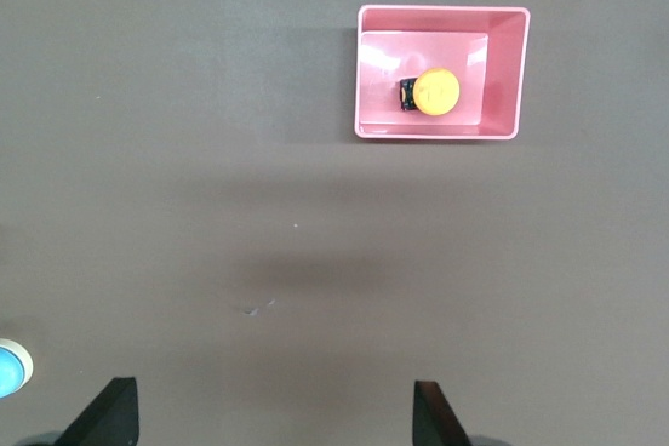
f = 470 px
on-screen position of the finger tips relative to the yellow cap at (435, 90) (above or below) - Below.
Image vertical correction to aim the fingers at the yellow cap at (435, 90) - Up.
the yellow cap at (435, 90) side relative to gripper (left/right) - Right.
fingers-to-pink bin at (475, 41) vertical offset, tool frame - 202 millimetres up.
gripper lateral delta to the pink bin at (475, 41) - 176 millimetres to the right.
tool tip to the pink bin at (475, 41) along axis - 318 millimetres.
